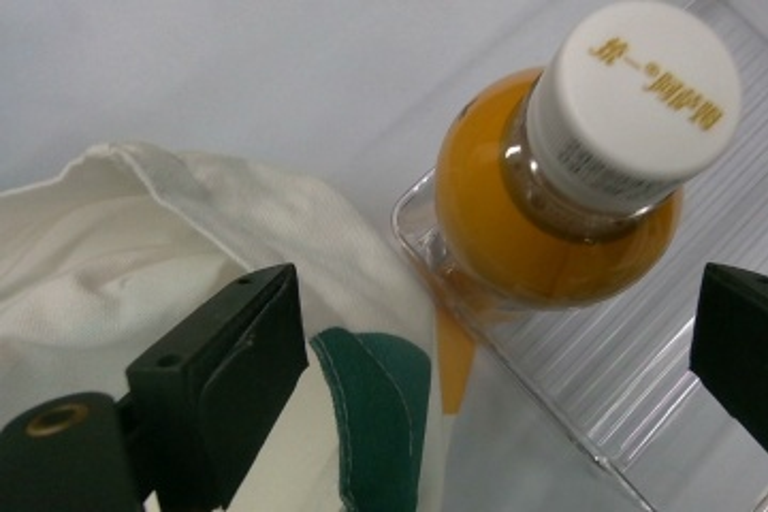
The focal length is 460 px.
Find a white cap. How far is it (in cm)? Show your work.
Pixel: (636, 99)
Edge pixels: (566, 42), (696, 171)
Span in the image = √((696 - 566)² + (171 - 42)²) = 183 px
Actual span ≈ 2.7 cm
Distance from the camera = focal length · actual span / span in the image = 460 · 2.7 / 183 = 6.8 cm
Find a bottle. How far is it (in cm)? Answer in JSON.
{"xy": [579, 141], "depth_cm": 6.6}
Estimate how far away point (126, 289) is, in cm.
14.3
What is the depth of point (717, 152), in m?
0.066
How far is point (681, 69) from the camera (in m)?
0.068
